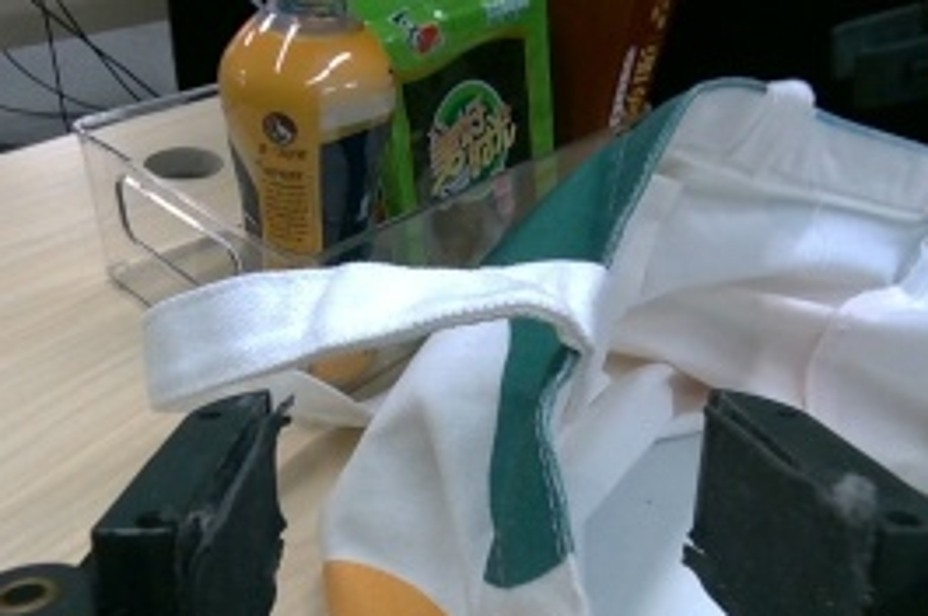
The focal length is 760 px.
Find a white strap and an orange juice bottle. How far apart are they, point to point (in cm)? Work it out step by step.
White strap: pixel (264, 323), depth ≈ 11.8 cm
Orange juice bottle: pixel (306, 82), depth ≈ 23.6 cm
Gap across the image ≈ 8.7 cm
Depth gap = 23.6 − 11.8 = 11.8 cm
Distance = √(gap across the image² + depth gap²) = √(8.7² + 11.8²) = 14.7 cm
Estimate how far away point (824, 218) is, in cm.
30.2
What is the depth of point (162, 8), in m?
1.689
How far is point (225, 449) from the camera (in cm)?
8.4
